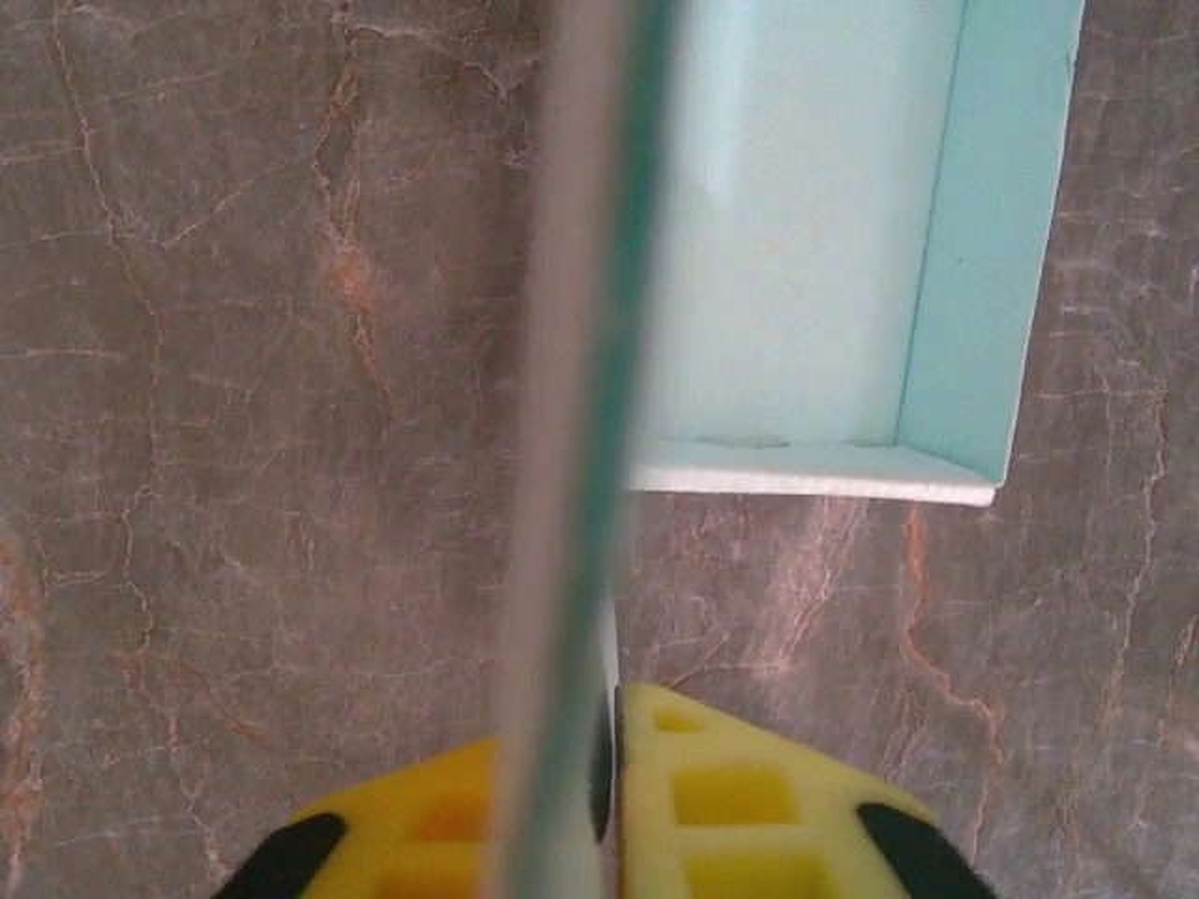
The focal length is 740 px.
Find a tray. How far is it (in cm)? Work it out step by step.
Pixel: (825, 283)
Endpoints: (662, 223), (1042, 265)
Span in pixels = sqrt((1042 - 662)^2 + (265 - 223)^2) = 382 px
Actual span ≈ 9.8 cm
Distance = focal length * actual span / span in pixels = 740 * 9.8 / 382 = 19.0 cm
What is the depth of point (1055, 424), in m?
0.228
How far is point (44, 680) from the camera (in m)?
0.190
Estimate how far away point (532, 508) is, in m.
0.205
